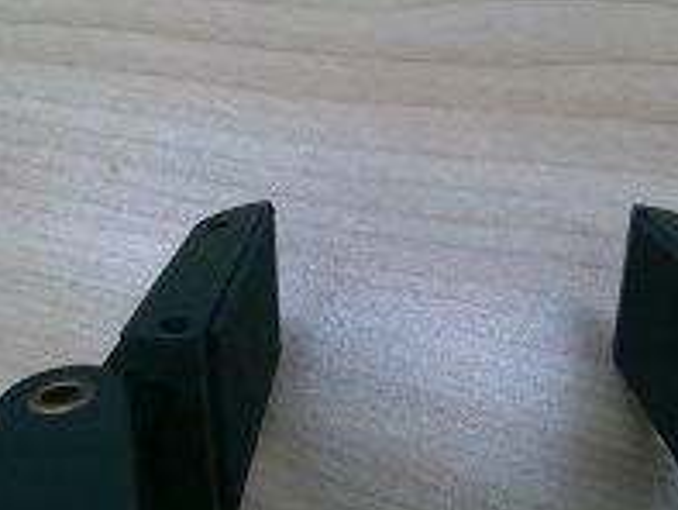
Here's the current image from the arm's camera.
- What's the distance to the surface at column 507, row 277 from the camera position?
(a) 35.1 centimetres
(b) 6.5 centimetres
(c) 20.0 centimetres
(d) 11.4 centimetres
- (d) 11.4 centimetres
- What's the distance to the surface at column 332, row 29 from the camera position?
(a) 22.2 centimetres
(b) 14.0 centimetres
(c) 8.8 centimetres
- (b) 14.0 centimetres
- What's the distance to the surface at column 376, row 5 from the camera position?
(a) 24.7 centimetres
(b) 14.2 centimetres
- (b) 14.2 centimetres
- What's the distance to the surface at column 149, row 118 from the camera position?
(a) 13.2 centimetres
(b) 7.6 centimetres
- (a) 13.2 centimetres
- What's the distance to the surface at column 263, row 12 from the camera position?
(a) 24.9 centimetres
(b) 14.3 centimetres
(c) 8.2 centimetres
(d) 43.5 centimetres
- (b) 14.3 centimetres
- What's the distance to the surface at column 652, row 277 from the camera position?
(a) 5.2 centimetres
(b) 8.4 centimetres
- (b) 8.4 centimetres
